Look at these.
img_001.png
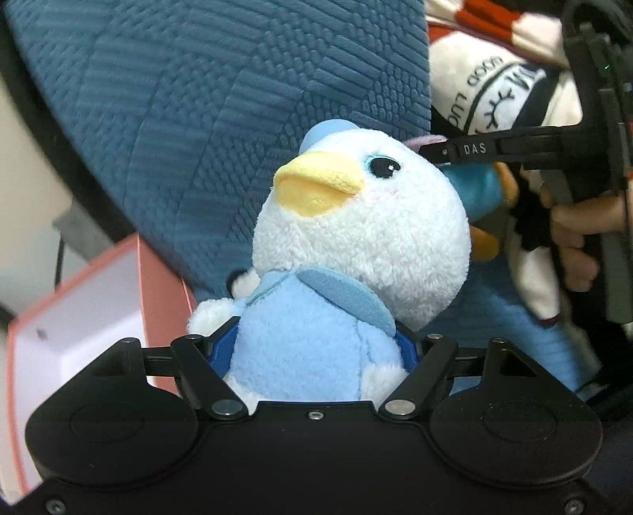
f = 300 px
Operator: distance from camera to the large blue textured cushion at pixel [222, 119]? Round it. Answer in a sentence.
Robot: It's about 25 centimeters away.
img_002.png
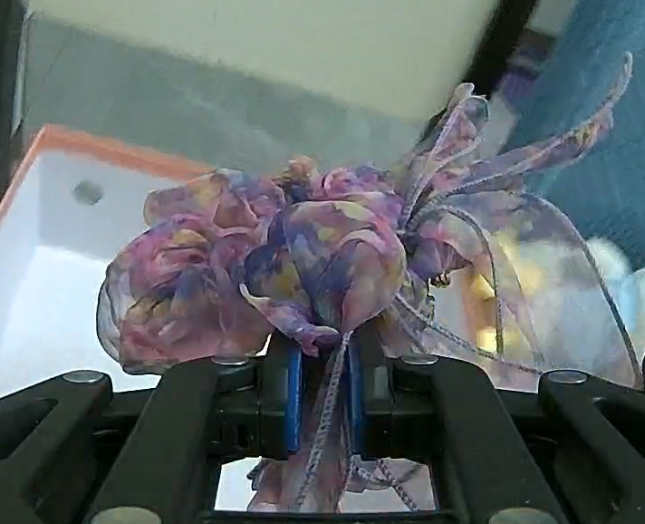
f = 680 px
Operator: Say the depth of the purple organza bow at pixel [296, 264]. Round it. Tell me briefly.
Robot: Estimated at 13 centimeters.
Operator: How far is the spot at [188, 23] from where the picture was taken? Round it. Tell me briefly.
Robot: Estimated at 43 centimeters.
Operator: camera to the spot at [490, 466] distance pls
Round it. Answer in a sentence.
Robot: The spot at [490, 466] sits about 7 centimeters away.
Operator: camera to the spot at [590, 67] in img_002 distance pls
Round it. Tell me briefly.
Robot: Around 42 centimeters.
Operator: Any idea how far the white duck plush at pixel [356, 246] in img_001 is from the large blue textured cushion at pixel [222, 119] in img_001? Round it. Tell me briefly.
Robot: Roughly 21 centimeters.
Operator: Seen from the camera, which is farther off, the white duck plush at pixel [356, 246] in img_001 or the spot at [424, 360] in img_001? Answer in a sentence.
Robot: The white duck plush at pixel [356, 246] in img_001 sits farther back.
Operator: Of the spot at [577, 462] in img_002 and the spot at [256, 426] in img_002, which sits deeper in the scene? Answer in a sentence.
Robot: The spot at [256, 426] in img_002, it's more distant.
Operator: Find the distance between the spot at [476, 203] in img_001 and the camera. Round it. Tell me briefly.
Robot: Roughly 25 centimeters from the viewpoint.
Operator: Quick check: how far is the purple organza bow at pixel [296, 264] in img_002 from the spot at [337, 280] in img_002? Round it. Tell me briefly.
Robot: Straight line: 1 centimeter.
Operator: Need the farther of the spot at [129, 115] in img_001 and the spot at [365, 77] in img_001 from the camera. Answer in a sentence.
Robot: The spot at [365, 77] in img_001 is the more distant one.
